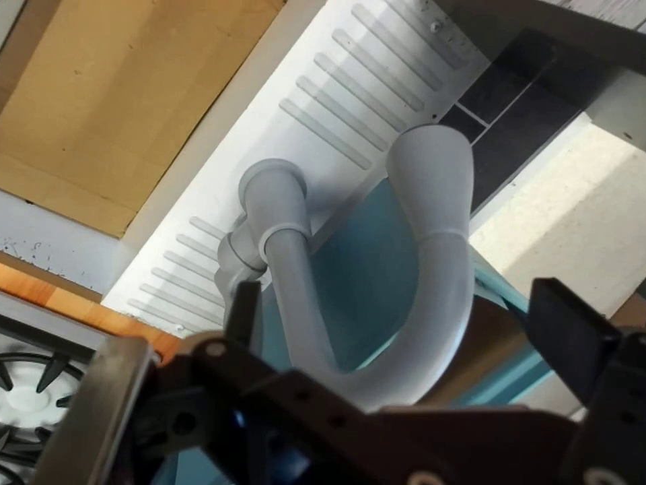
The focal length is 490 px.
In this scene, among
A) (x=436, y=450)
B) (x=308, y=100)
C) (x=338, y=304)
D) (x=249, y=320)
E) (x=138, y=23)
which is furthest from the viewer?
(x=138, y=23)

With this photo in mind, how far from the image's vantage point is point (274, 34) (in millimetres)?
369

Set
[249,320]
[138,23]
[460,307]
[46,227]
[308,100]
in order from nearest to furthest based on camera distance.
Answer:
1. [249,320]
2. [460,307]
3. [308,100]
4. [138,23]
5. [46,227]

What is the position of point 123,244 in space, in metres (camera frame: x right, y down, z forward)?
(-0.184, 0.002, 0.453)

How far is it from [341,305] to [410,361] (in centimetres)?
9.8

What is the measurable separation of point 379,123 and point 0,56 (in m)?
0.28

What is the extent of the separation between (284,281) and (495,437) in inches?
7.46

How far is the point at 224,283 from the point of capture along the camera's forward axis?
0.34 metres

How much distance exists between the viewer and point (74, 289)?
1.280 feet

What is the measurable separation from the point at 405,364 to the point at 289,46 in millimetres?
219

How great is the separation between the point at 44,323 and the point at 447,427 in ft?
1.23

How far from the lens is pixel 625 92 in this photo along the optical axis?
0.18 metres

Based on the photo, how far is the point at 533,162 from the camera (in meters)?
0.27

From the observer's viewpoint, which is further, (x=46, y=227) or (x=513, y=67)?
(x=46, y=227)

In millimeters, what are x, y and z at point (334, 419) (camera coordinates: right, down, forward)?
(2, 30, 85)

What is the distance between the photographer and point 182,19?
0.38 m

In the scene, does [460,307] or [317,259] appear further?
[317,259]

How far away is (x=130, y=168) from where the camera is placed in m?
0.43

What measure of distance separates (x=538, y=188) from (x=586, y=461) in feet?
3.79

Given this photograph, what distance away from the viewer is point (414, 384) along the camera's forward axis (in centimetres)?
19.5

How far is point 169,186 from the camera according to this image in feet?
1.32

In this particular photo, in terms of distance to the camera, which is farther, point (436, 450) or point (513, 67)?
point (513, 67)

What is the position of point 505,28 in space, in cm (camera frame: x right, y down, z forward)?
(8.2, -9.6, 22.2)
